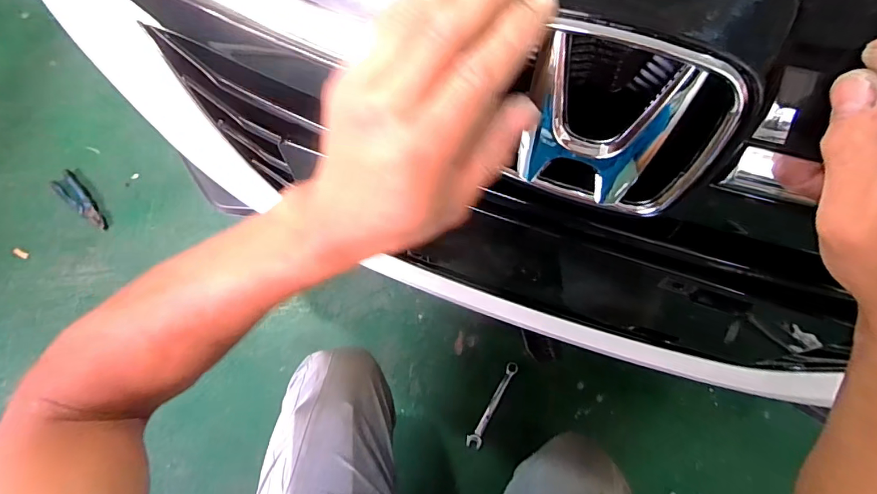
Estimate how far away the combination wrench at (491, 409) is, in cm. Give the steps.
Edges: (512, 361), (470, 448)
Real size parallel to the image plane ~ 18.7 cm
Size in the image = sqrt((512 - 470)**2 + (448 - 361)**2) = 97 px
Focal length ~ 450 px
Depth = focal length * real size / size in the image = 450 * 18.7 / 97 = 86.8 cm
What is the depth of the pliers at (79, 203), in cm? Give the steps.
Edges: (62, 177), (106, 229)
Real size parallel to the image plane ~ 16.3 cm
Size in the image = sqrt((106 - 62)**2 + (229 - 177)**2) = 68 px
Depth = focal length * real size / size in the image = 450 * 16.3 / 68 = 107.9 cm
